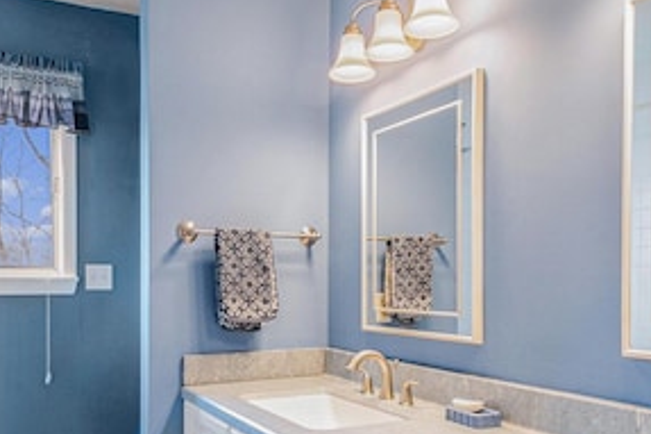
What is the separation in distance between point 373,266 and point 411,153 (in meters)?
0.40

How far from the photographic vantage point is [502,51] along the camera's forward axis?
1770 millimetres

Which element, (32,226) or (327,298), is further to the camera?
(32,226)

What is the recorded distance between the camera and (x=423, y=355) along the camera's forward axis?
1.97 metres

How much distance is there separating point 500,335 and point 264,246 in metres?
0.94

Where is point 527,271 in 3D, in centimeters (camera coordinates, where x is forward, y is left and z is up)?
(161, -50, -14)

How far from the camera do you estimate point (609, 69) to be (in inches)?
57.4

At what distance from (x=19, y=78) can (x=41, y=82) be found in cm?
9

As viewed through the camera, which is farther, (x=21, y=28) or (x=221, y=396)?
(x=21, y=28)

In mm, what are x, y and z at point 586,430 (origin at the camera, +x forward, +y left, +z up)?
(1355, -561, -458)

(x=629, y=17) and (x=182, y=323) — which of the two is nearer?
(x=629, y=17)

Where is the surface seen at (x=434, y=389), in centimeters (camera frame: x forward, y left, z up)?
(186, -32, -50)

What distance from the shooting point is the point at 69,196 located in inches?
118

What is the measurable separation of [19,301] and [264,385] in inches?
51.5

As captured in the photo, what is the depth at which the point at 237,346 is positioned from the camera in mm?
2328

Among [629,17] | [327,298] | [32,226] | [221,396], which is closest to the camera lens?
[629,17]

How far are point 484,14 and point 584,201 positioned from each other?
630 millimetres

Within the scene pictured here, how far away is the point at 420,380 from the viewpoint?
1.91 m

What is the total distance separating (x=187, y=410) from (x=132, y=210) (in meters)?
1.25

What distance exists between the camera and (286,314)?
2433 millimetres

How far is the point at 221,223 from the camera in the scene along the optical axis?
7.72 feet

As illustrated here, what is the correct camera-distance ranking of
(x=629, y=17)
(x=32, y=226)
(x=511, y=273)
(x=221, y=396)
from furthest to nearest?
1. (x=32, y=226)
2. (x=221, y=396)
3. (x=511, y=273)
4. (x=629, y=17)

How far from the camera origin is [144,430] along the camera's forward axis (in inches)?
85.9
